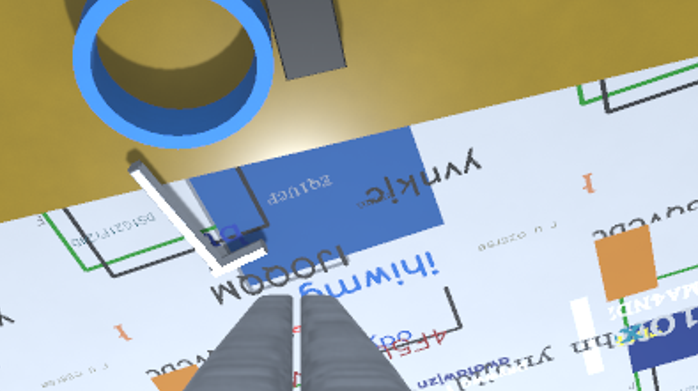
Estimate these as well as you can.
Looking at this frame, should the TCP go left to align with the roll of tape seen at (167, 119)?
yes
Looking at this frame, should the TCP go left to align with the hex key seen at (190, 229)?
yes
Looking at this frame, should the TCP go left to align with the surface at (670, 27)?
no
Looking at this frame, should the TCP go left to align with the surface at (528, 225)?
no
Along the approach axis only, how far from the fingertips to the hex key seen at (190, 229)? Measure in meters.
Estimated 0.299 m.
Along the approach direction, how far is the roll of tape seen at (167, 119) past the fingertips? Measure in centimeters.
29.6 cm from the fingertips.
